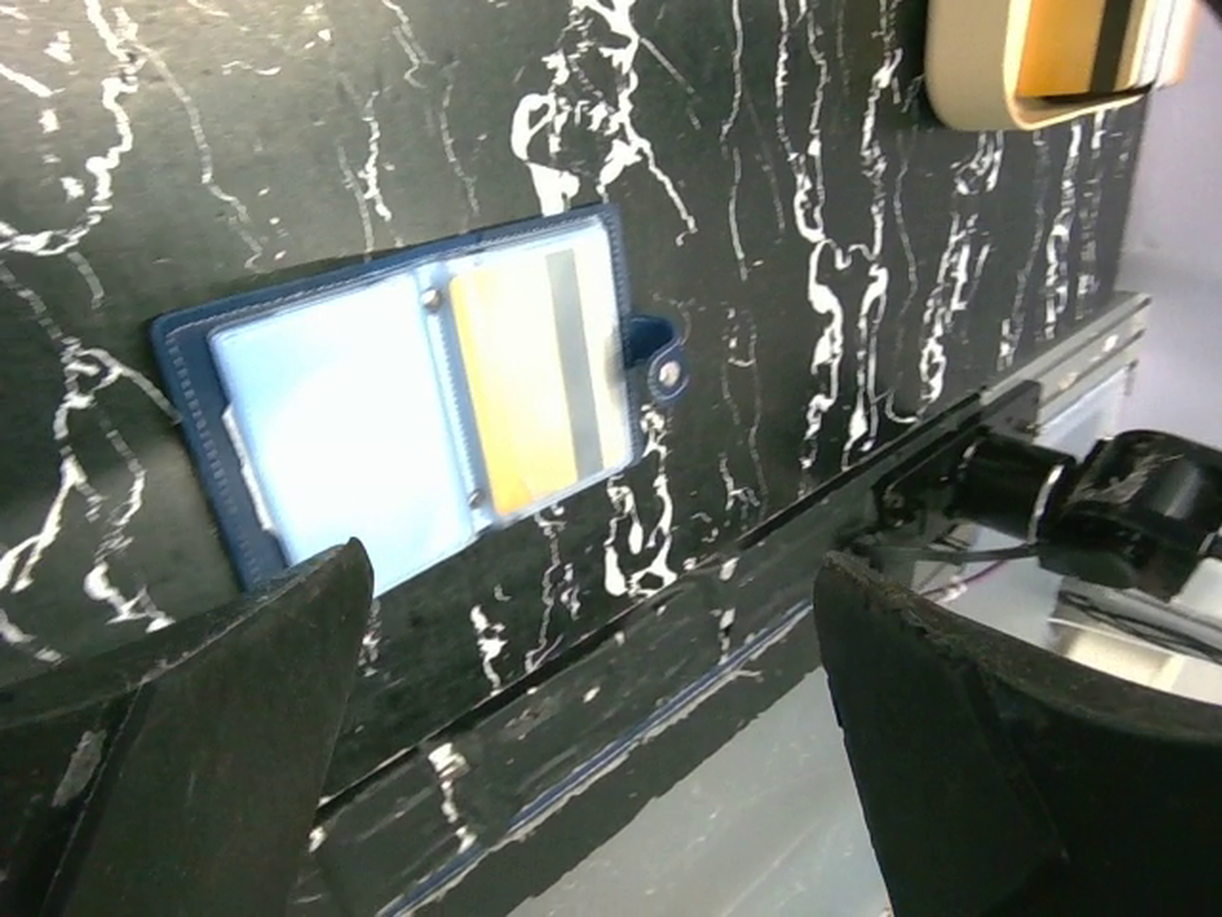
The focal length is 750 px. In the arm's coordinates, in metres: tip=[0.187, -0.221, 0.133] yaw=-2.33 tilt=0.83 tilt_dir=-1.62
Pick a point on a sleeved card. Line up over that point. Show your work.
Sleeved card: at (545, 363)
Where the gripper would land: (371, 427)
Error right in the picture: about 0.064 m
Error up in the picture: about 0.010 m
Picture right, in the arm's axes = (cos(yaw), sin(yaw)) = (cos(-2.33), sin(-2.33)) = (-0.688, -0.725)
Picture up, in the arm's axes = (-sin(yaw), cos(yaw)) = (0.725, -0.688)
Move = error right * picture right + error up * picture up = 0.064 * (-0.688, -0.725) + 0.010 * (0.725, -0.688) = (-0.037, -0.053) m
Target = tip + move = (0.187, -0.221) + (-0.037, -0.053) = (0.150, -0.274) m
Length of the move = sqrt((-0.037)^2 + (-0.053)^2) = 0.065 m
Lined up before the move (within 0.02 m)? 0.065 >= 0.02, so no
